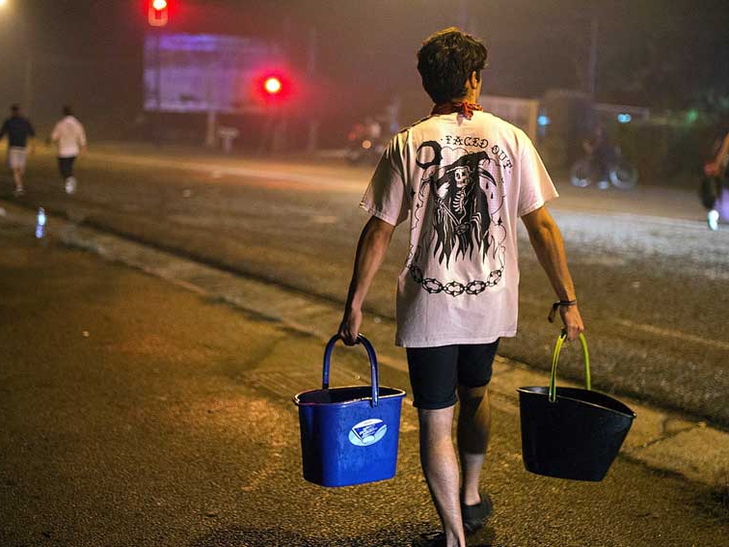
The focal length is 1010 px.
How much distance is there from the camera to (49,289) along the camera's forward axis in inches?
356

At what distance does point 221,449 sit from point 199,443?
15cm

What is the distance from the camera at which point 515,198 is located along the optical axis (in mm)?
3462

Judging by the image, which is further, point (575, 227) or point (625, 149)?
point (625, 149)

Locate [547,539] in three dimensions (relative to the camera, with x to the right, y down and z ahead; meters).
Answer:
(0.70, 1.02, 3.86)

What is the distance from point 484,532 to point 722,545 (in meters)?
0.90

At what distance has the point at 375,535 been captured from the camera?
3.86m

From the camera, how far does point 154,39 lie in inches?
1869

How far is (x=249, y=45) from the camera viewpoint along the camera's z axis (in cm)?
4632

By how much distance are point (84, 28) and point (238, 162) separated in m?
31.6

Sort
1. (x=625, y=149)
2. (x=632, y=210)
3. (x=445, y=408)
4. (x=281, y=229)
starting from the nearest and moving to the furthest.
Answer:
(x=445, y=408)
(x=281, y=229)
(x=632, y=210)
(x=625, y=149)

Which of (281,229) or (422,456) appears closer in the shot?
(422,456)

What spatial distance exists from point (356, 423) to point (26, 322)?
5000 mm

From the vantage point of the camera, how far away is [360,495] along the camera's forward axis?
14.0ft

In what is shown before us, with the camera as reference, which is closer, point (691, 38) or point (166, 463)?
point (166, 463)

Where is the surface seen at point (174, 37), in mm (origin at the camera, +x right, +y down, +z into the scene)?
(-8905, -11051, 47545)

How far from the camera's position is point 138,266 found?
10623mm

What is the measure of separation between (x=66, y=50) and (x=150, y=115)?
52.4 ft

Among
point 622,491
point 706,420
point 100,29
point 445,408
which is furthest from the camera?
point 100,29

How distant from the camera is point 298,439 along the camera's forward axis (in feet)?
16.5

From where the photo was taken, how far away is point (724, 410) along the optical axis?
5.56m

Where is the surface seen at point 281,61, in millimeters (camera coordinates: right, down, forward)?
(-3780, -9622, 46014)

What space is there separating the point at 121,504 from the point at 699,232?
474 inches
